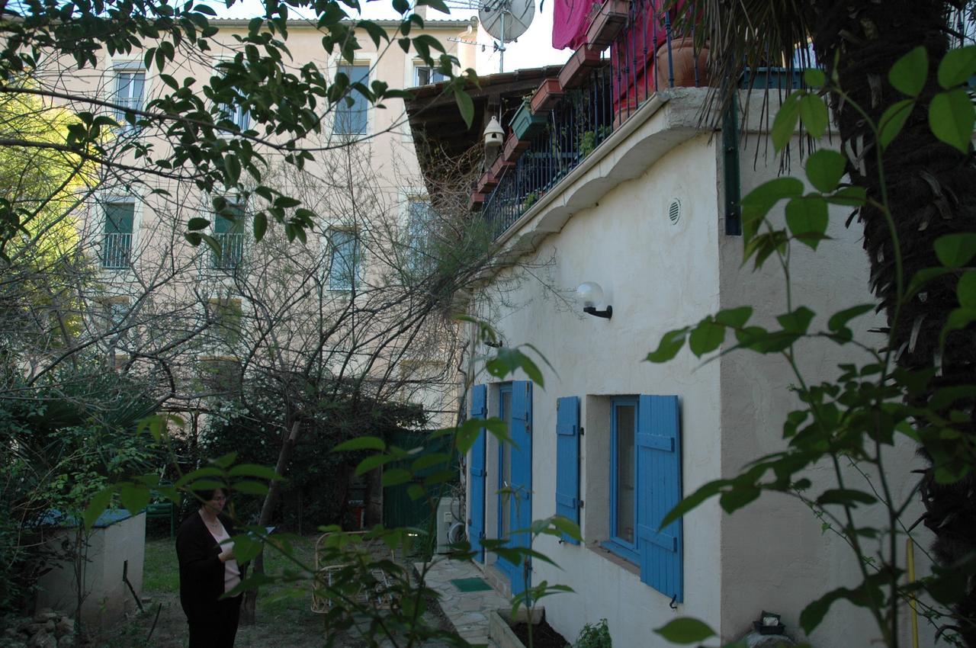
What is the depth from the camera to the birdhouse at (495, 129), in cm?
877.3
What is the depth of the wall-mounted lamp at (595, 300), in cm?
583.6
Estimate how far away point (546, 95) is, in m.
6.715
